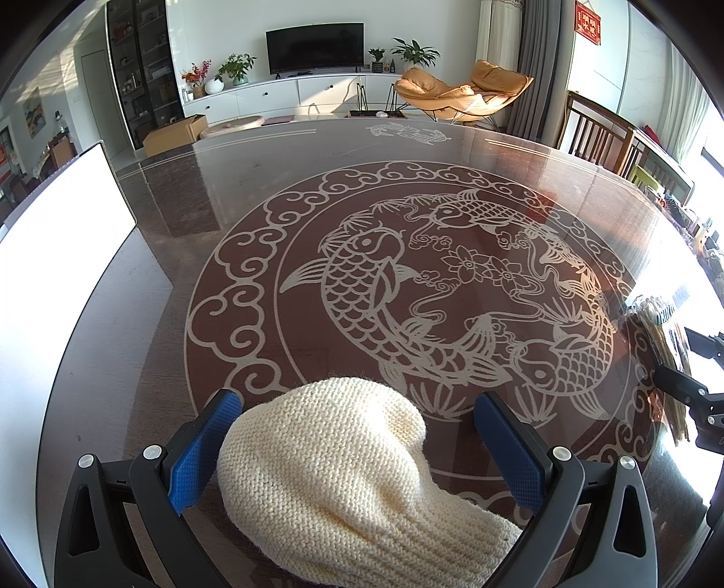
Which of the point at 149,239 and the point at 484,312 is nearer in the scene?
the point at 484,312

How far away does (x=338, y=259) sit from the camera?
0.162 meters

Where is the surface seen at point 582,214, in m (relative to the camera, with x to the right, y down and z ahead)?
(0.251, -0.110, 0.217)

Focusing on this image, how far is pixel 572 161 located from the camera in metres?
0.339

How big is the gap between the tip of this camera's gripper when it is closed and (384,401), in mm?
52

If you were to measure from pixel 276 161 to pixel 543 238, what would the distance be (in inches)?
10.53

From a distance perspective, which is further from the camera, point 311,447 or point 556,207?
point 556,207

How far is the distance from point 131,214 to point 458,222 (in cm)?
32.7

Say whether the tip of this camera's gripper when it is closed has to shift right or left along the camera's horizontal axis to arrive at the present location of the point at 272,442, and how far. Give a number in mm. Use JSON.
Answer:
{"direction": "left", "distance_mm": 22}

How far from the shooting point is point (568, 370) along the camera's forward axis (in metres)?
0.116

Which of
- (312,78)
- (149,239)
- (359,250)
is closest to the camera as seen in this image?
(359,250)

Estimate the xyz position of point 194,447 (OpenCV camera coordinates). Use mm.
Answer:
(-50, 42, 69)

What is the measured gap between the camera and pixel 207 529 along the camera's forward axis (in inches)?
3.00

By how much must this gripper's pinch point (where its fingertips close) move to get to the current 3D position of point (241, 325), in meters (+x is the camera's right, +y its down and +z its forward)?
(-0.058, -0.029, 0.005)

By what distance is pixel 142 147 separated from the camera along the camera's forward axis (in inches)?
77.80

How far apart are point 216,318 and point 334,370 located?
0.072m

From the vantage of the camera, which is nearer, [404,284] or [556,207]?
[404,284]

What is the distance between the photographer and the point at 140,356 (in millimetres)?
123

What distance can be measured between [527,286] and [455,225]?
0.223 ft

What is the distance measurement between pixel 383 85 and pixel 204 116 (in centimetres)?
168.4

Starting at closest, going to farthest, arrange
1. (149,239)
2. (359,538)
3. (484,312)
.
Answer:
(359,538), (484,312), (149,239)

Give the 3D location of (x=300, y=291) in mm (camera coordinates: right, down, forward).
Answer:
(-29, -12, 148)

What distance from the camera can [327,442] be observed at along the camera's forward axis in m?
0.067

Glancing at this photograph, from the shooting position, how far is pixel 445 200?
0.675 ft

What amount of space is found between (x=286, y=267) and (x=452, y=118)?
1724 mm

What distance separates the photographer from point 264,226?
0.184 m

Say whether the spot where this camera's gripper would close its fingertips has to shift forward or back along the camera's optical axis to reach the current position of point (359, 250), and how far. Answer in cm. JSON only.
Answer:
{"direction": "forward", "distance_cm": 3.6}
